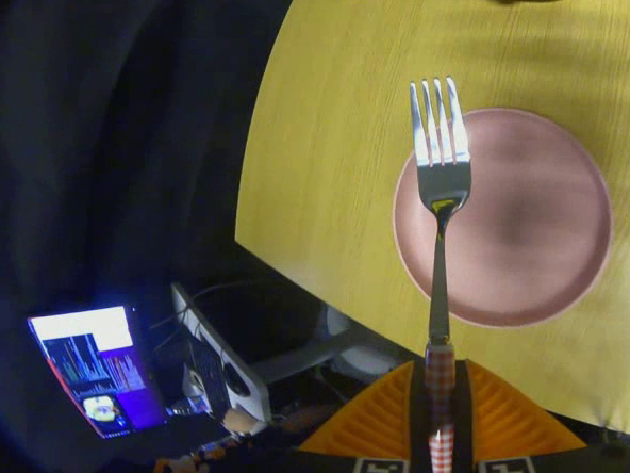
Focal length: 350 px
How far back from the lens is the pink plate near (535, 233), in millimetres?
Its depth is about 255 mm.
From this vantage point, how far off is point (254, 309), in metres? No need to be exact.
Depth: 1.26 m.
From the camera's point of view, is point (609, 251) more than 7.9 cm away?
Yes.
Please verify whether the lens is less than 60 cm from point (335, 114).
Yes.
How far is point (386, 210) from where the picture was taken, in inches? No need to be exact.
Its depth is about 15 in.
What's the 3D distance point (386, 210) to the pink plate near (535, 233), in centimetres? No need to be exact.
Around 18 cm.
